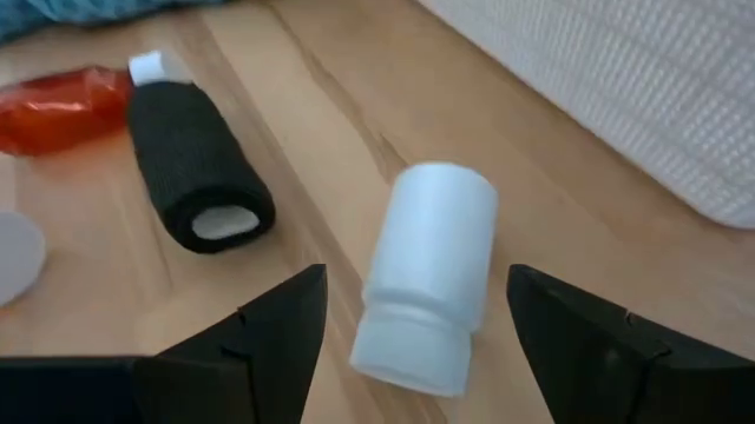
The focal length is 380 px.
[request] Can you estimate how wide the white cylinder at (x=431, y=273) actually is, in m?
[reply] 0.037 m
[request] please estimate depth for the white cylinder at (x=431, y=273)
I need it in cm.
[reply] 11.4 cm
